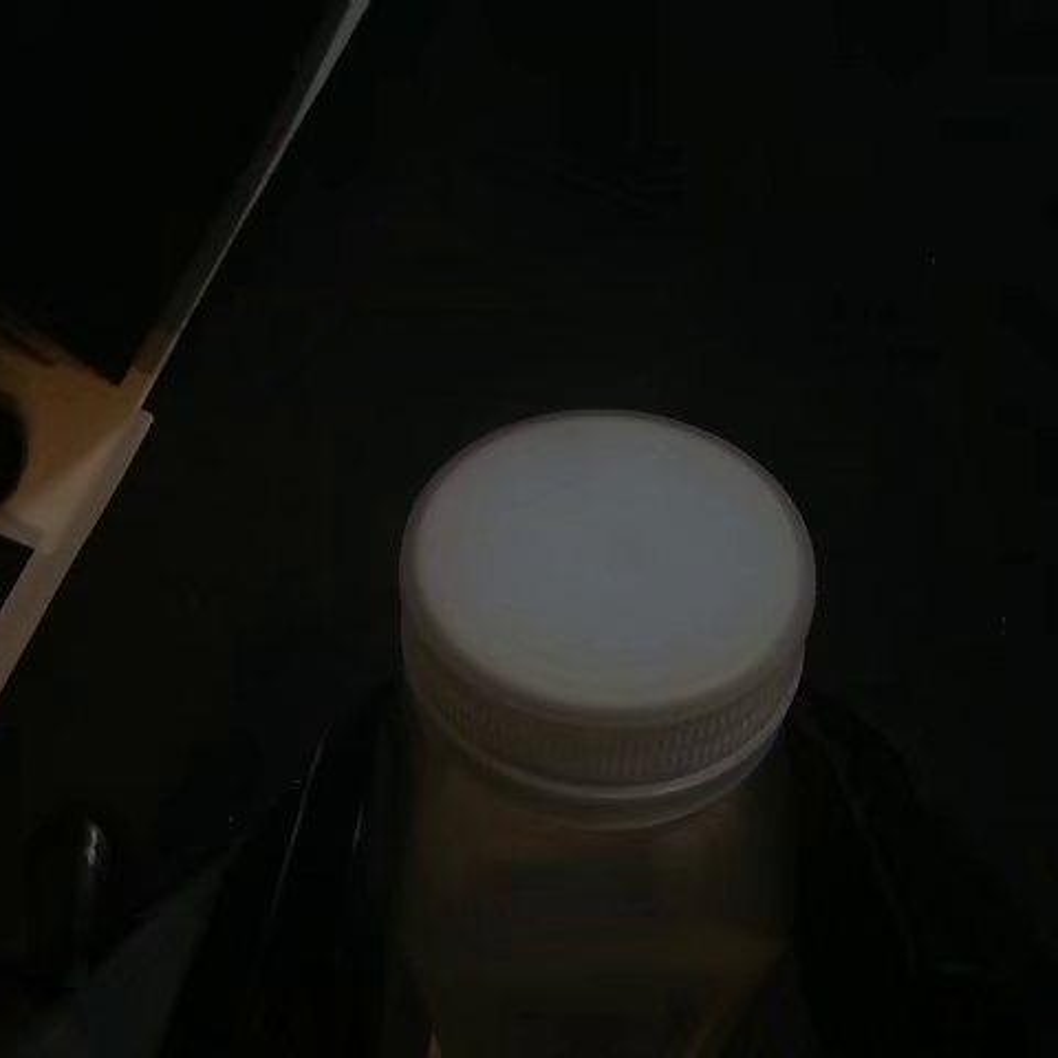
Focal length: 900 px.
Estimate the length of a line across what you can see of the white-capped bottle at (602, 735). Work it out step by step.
Real size ≈ 3.0 cm
Edge pixels: (414, 734), (775, 736)
Apparent size = √((775 - 414)² + (736 - 734)²) = 361 px
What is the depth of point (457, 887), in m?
0.077
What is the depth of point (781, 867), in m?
0.081
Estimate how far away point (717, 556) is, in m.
0.074
